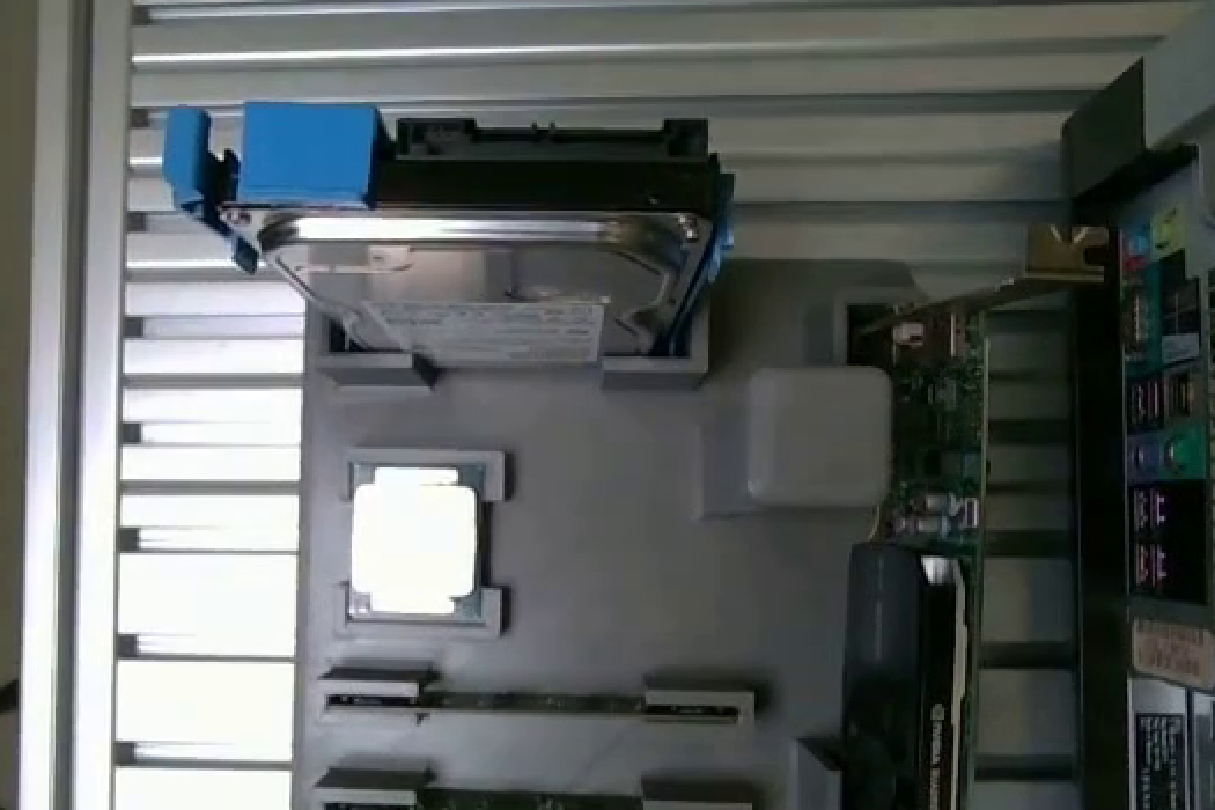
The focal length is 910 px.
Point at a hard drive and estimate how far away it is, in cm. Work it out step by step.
Position in the image: (454, 241)
Opposite edges: (219, 229), (723, 250)
Apparent size = √((723 - 219)² + (250 - 229)²) = 504 px
True size ≈ 10.9 cm
Distance from the camera = focal length · true size / apparent size = 910 · 10.9 / 504 = 19.7 cm
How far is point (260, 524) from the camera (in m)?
0.339
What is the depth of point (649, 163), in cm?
17.7
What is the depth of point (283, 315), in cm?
34.1
